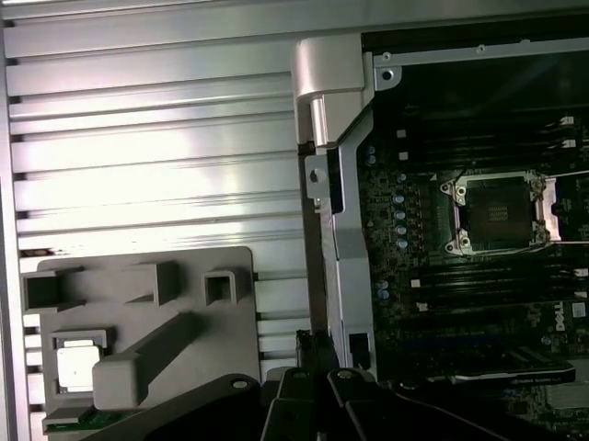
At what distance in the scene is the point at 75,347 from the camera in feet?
1.143

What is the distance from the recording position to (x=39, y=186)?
37.2 cm

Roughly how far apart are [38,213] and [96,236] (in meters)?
0.067

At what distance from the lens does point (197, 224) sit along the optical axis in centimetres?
36.5

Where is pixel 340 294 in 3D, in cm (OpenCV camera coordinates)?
(2.5, 3.5, 19.1)

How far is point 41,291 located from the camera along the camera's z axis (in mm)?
341

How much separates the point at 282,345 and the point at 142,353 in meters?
0.150

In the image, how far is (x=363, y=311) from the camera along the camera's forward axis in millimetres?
191

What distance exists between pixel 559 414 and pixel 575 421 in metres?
0.015

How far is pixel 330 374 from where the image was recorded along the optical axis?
0.395ft

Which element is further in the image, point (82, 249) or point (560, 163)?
point (82, 249)

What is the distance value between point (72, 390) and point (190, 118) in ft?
0.957

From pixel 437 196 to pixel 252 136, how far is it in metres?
0.186

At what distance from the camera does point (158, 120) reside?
0.367 m

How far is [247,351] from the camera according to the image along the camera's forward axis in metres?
0.358

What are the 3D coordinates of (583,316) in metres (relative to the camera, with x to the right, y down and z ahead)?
(0.270, 0.083, 0.334)

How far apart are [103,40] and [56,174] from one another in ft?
0.475

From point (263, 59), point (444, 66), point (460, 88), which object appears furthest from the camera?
point (263, 59)

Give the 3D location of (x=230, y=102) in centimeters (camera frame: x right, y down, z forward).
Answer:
(-6.2, -12.5, 36.3)

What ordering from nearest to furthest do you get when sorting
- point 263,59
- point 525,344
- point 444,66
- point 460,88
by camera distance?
point 444,66
point 460,88
point 525,344
point 263,59

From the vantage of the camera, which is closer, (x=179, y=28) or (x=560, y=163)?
(x=560, y=163)

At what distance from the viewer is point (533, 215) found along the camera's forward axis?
1.089ft

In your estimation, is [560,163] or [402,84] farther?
[560,163]
